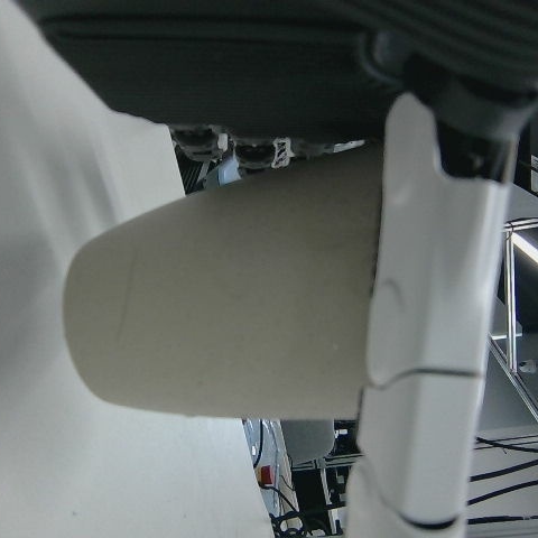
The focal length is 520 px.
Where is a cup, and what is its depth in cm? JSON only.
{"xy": [219, 326], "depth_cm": 11.7}
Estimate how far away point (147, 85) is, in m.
0.08
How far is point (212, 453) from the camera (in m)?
0.42
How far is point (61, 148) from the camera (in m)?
0.25
